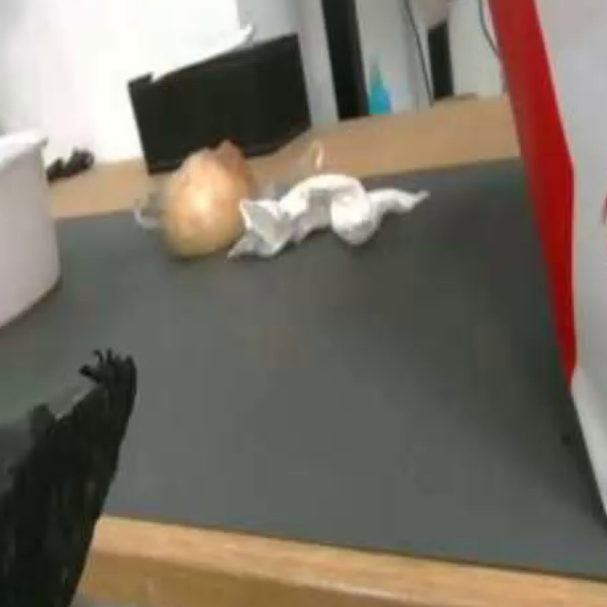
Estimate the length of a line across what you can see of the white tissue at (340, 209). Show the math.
Real span ~ 14.2 cm
Opposite edges: (244, 223), (425, 197)
Apparent span = sqrt((425 - 244)**2 + (223 - 197)**2) = 183 px
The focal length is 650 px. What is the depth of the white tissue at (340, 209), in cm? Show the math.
Distance from the camera = focal length * real span / apparent span = 650 * 14.2 / 183 = 50.4 cm
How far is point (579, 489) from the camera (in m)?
0.221
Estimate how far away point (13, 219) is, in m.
0.496
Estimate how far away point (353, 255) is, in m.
0.458
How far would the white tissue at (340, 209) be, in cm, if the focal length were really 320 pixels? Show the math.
Distance from the camera = focal length * real span / apparent span = 320 * 14.2 / 183 = 24.8 cm
